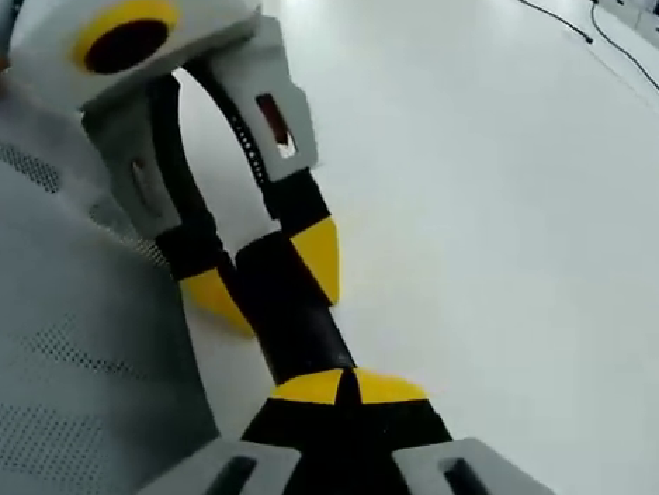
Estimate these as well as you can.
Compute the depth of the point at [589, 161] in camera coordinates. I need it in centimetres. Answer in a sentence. In this image, the depth of the point at [589, 161] is roughly 16.2 centimetres.
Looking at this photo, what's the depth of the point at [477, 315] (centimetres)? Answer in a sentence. The point at [477, 315] has a depth from the camera of 13.8 centimetres.
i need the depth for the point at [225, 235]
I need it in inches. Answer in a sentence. The camera sees the point at [225, 235] at a depth of 7.3 inches.
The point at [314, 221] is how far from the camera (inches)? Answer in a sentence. The point at [314, 221] lies at roughly 4.9 inches from the camera.
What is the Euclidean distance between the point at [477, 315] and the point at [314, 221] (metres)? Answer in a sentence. The vector from the point at [477, 315] to the point at [314, 221] has a length of 0.097 metres.
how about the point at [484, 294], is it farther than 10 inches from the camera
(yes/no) No.
